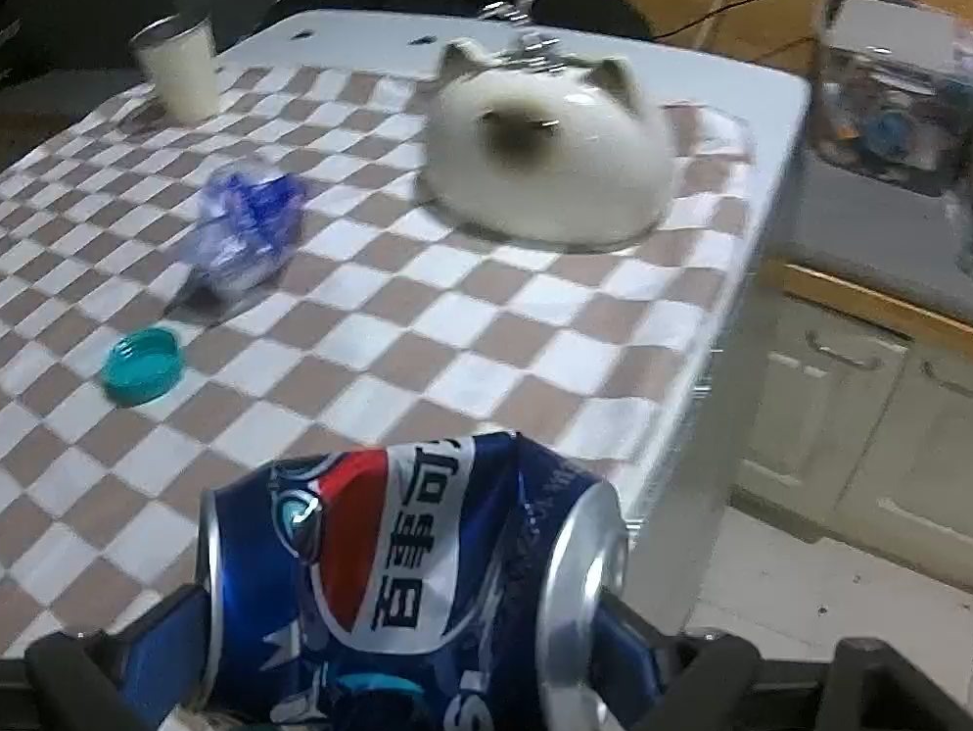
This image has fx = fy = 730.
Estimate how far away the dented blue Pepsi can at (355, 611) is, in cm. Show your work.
Real size ≈ 6.4 cm
Endpoints: (210, 611), (594, 611)
Size in pixels = 594 − 210 = 384 px
Distance from the camera = focal length × real size / size in pixels = 730 × 6.4 / 384 = 12.2 cm
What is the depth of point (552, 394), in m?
0.37
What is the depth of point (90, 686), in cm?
7.5
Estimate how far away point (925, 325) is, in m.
0.71
